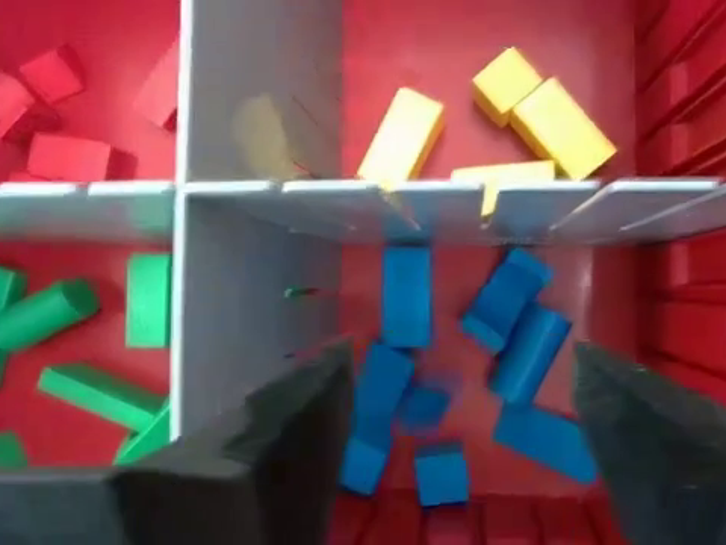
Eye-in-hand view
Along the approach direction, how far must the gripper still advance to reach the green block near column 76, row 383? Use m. About 0.18 m.
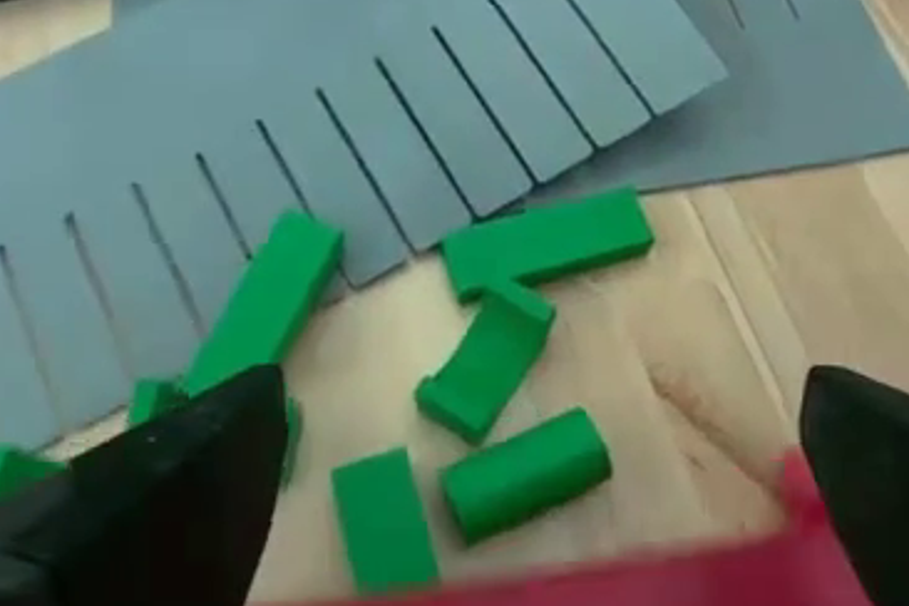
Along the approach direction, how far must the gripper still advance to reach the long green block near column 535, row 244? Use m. About 0.24 m.
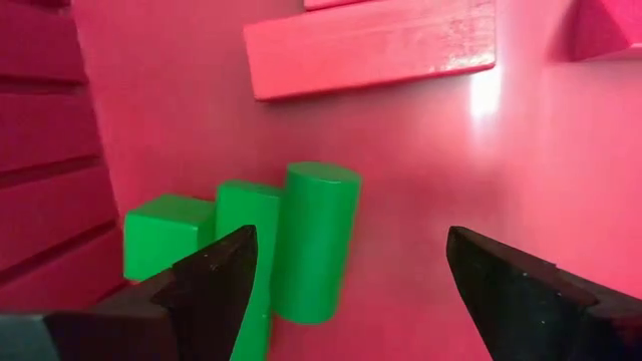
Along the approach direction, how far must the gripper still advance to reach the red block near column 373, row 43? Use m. About 0.04 m.
